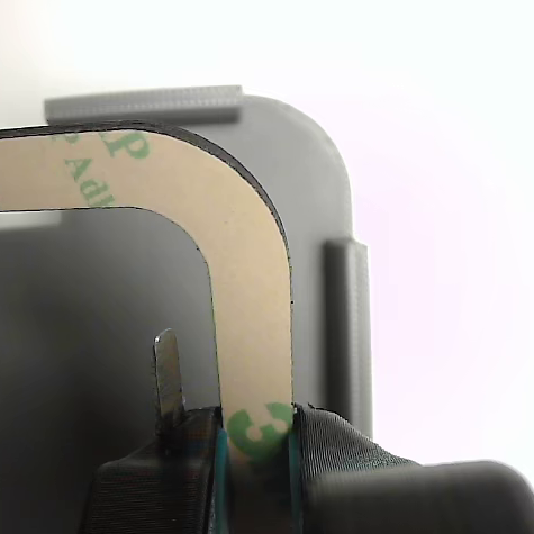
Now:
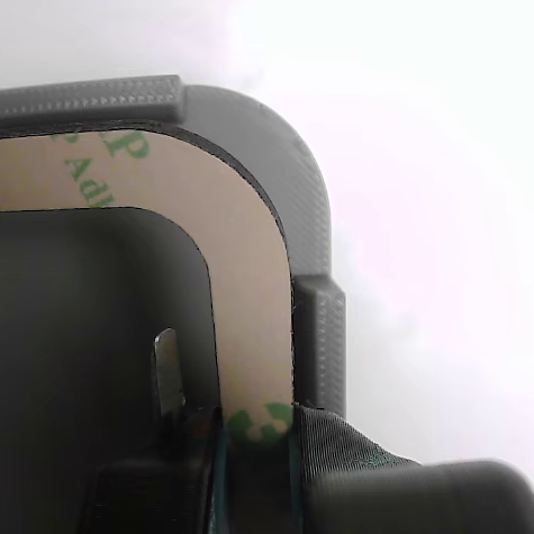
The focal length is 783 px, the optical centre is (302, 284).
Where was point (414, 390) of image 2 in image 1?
[419, 348]
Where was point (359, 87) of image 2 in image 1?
[368, 100]
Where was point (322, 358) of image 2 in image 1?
[352, 297]
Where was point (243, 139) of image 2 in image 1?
[286, 137]
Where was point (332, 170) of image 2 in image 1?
[348, 167]
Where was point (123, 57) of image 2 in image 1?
[176, 77]
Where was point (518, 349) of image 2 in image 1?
[505, 313]
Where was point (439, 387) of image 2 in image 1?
[440, 345]
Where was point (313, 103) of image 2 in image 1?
[331, 114]
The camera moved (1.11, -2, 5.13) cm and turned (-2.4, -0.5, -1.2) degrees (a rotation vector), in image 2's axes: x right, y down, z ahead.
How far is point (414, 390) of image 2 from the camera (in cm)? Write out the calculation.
Match in image 1: (419, 348)
Lens distortion: small
Corrected for the turn = (419, 348) rotated by (2.4, 0.5, 1.2) degrees = (425, 318)
Disparity in y = 318 - 390 = -72 px
Pixels from centre = 318 - 284 = 34 px
Depth = (focal length * move down - pixels from centre * move ahead) / disparity = (783 * (-2) - 34 * 5.13) / (-72) = (-1566 - 174.42) / (-72) = -1740.42 / (-72) = 24.2 cm
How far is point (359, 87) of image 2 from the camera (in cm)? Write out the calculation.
Match in image 1: (368, 100)
Lens distortion: too large to triangulate
Estimated depth ≈ 22.2 cm
